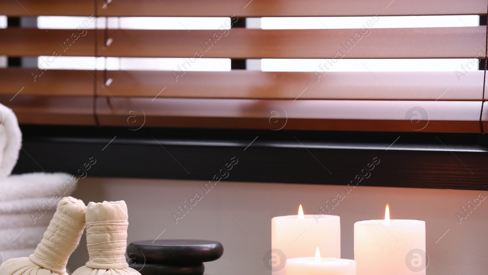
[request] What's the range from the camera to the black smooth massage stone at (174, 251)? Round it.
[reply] That's 77 cm.
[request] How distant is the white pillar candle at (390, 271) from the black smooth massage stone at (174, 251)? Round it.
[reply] About 20 cm.
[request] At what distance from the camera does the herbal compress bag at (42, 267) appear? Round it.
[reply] Looks like 76 cm.
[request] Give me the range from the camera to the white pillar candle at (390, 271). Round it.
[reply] Looks like 74 cm.
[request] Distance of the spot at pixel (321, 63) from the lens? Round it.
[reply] Its depth is about 87 cm.
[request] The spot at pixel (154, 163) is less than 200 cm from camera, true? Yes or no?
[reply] Yes
